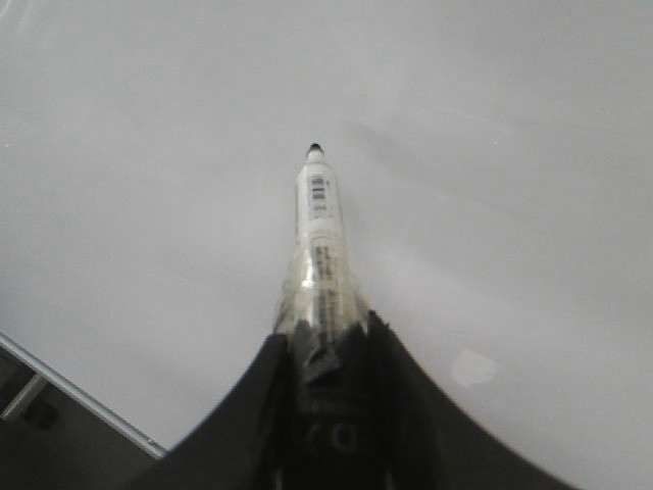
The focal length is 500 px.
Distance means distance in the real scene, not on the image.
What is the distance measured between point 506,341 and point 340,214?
0.339 feet

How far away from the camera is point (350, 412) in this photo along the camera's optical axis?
0.093 m

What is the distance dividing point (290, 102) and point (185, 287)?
0.137 meters

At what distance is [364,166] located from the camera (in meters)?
0.254

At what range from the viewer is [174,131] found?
0.310 m

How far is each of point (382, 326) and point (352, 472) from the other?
0.036 meters

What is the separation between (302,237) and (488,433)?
72 mm

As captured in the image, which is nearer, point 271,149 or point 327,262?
point 327,262

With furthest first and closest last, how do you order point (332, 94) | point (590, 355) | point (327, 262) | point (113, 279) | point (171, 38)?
point (113, 279)
point (171, 38)
point (332, 94)
point (590, 355)
point (327, 262)

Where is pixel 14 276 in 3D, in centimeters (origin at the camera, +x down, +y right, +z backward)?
(3.5, -26.2, -41.8)

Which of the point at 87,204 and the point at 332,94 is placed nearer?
the point at 332,94

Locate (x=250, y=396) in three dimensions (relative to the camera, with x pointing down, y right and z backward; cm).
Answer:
(2.8, -1.4, -8.6)

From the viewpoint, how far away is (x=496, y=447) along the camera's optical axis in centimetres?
7.0

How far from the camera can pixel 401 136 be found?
9.73 inches

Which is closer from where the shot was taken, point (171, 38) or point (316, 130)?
point (316, 130)

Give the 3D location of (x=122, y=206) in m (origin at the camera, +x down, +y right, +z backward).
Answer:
(-0.018, -0.135, -0.328)

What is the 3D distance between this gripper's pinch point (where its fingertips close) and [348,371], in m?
0.019

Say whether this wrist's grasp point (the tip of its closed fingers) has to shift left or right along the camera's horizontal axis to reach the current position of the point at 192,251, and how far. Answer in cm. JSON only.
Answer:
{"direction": "left", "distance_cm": 8.6}

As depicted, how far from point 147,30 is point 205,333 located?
200 mm

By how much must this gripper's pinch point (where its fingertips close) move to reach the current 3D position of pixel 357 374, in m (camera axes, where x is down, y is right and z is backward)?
(-0.005, 0.005, 0.022)

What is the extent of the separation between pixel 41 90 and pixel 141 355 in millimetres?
202

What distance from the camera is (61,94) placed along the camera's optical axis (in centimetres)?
35.0

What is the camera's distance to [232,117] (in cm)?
29.1

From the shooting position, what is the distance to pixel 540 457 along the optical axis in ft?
0.775

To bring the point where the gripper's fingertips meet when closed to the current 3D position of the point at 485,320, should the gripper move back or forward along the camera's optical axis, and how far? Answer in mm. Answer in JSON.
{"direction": "forward", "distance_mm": 117}

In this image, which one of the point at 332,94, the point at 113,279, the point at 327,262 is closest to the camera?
the point at 327,262

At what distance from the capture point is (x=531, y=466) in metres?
0.065
